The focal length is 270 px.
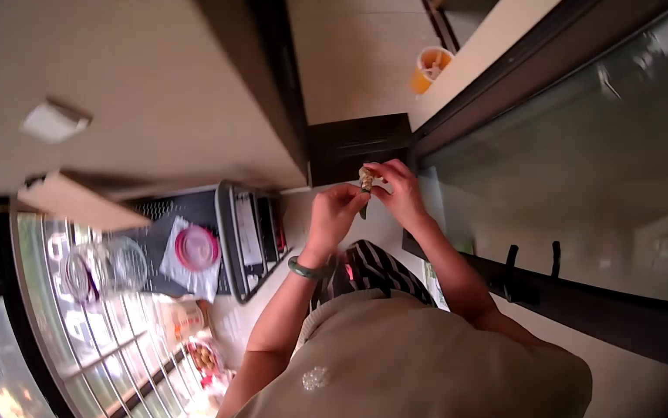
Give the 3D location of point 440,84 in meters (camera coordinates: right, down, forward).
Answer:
(0.478, -0.541, 1.028)

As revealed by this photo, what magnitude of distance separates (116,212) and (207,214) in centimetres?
35.8

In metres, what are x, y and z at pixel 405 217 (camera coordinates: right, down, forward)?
(0.121, 0.016, 0.447)

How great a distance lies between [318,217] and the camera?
1.297 feet

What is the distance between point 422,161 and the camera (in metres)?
1.48

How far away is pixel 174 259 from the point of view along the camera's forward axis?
688mm

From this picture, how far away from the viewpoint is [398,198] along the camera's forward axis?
1.464ft

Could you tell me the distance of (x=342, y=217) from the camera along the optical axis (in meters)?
0.40

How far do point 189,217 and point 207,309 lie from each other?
100.9 centimetres

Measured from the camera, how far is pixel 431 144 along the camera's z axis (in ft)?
3.86

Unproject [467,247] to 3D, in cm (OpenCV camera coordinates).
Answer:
(70.7, 21.9, 129.4)

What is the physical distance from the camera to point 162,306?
1.08 metres

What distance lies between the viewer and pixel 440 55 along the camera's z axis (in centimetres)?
122.3

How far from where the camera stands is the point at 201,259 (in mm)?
680
